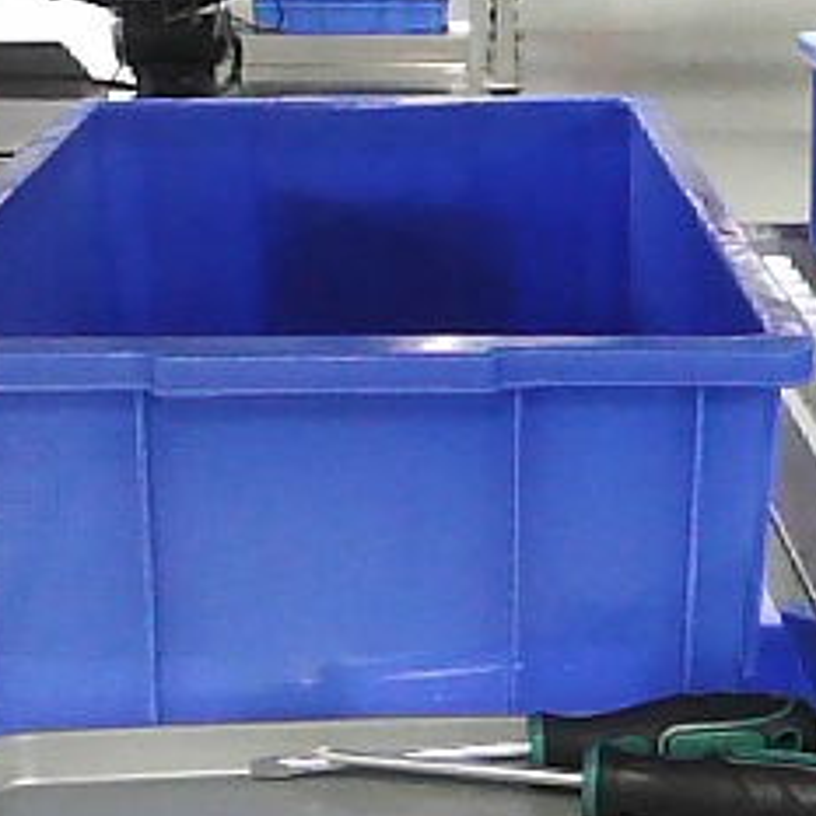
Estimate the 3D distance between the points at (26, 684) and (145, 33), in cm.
89.9
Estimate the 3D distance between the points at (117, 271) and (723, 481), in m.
0.54
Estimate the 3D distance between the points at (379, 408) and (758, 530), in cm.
15.0
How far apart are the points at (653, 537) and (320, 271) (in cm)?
46.8
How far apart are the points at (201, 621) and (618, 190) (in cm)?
48.5
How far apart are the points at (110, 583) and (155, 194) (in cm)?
44.8
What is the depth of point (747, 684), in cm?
66.5
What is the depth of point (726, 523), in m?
0.65
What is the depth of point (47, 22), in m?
1.79
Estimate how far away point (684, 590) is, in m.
0.65
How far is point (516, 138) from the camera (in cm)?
105.6
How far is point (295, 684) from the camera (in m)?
0.66
